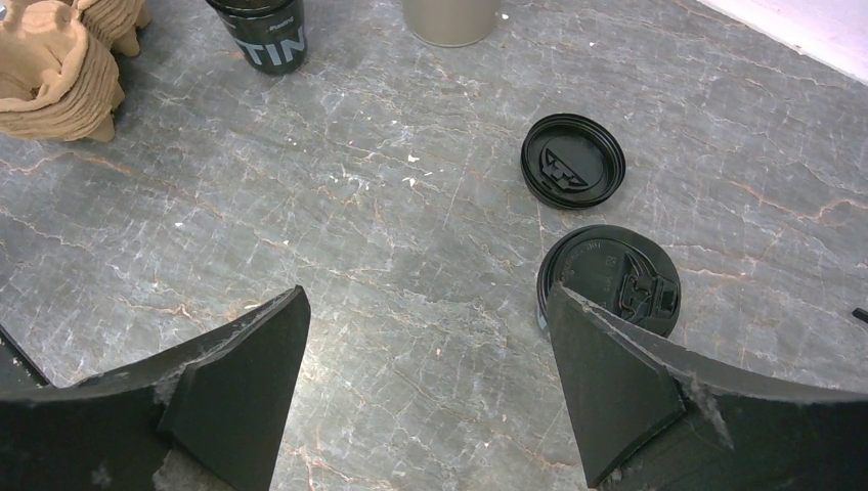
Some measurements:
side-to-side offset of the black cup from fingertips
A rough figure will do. left: 144mm
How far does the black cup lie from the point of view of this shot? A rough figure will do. 380mm
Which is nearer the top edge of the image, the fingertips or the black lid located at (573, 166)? the black lid located at (573, 166)
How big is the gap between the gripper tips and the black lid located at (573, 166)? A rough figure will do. 297mm
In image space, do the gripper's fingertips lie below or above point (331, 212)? below
